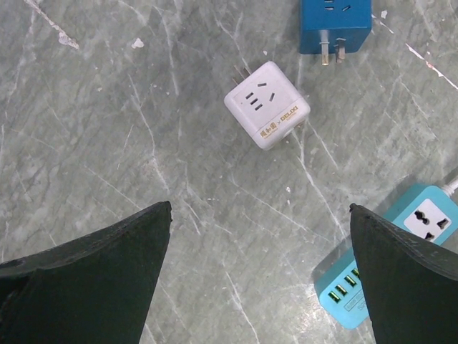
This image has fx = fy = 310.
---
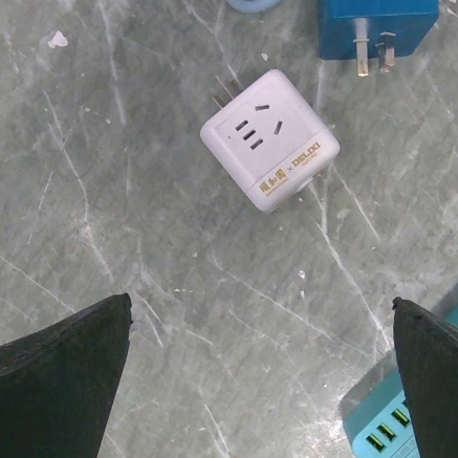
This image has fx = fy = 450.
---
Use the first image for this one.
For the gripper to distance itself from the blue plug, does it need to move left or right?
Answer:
left
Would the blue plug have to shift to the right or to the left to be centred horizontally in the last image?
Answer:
left
